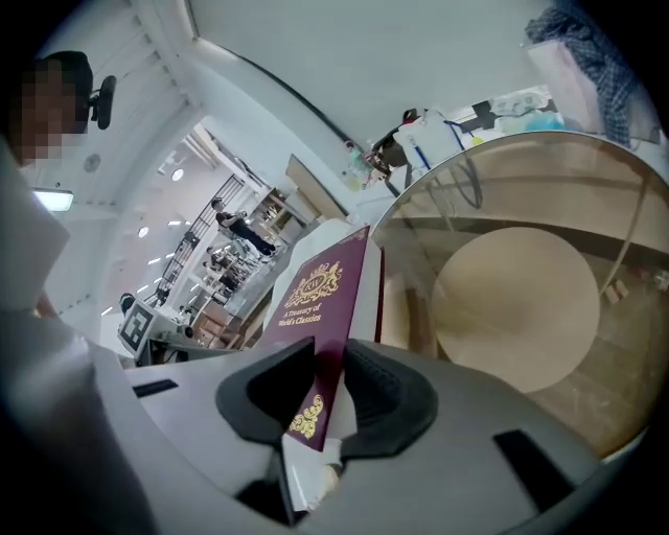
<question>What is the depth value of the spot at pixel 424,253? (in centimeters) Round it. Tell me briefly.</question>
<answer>Approximately 44 centimetres.</answer>
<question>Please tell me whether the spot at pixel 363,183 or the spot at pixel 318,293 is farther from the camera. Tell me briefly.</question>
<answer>The spot at pixel 363,183 is more distant.</answer>
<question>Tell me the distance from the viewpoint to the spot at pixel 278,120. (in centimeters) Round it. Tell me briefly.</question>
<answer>Close to 90 centimetres.</answer>
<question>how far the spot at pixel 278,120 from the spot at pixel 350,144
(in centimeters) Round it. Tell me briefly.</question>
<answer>Estimated: 57 centimetres.</answer>
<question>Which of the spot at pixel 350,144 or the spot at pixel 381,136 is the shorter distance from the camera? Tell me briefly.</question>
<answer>the spot at pixel 381,136</answer>
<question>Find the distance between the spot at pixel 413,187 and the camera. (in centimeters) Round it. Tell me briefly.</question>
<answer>About 40 centimetres.</answer>
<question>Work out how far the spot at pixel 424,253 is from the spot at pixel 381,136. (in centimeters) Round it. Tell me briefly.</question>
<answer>Close to 82 centimetres.</answer>
